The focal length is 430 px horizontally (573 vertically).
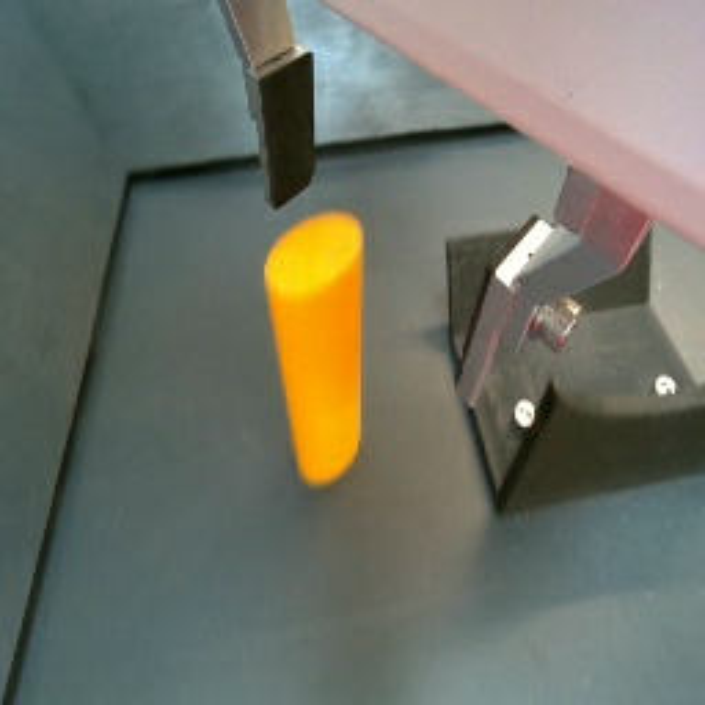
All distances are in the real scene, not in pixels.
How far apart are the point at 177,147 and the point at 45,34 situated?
0.103m

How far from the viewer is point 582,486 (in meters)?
0.195

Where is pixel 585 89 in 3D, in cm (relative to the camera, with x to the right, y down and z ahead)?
(3.4, -2.8, 6.0)

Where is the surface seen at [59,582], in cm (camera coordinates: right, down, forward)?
(-12.8, 7.6, 19.1)

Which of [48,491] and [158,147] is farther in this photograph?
[158,147]

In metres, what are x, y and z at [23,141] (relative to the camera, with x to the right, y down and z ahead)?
(-0.194, -0.097, 0.258)

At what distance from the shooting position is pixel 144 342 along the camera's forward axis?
253 millimetres

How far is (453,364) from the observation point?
0.792 feet

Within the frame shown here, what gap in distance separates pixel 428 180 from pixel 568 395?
8.03 inches

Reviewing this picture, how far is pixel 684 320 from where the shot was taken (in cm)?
25.2

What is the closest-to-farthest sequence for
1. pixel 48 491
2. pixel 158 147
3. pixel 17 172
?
pixel 48 491 → pixel 17 172 → pixel 158 147

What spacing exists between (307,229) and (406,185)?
0.630ft

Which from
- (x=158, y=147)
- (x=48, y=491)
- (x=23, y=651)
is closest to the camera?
(x=23, y=651)

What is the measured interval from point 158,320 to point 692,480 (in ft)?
0.963

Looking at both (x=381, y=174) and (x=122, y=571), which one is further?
(x=381, y=174)

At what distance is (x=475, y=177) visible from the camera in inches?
12.56

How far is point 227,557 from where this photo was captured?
0.639 feet

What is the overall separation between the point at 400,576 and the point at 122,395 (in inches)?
6.48

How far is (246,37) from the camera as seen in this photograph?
4.36 inches

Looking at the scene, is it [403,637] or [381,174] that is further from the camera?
[381,174]

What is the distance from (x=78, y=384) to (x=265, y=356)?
10.1 cm

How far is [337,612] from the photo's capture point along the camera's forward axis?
0.601ft

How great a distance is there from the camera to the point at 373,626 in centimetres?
18.1
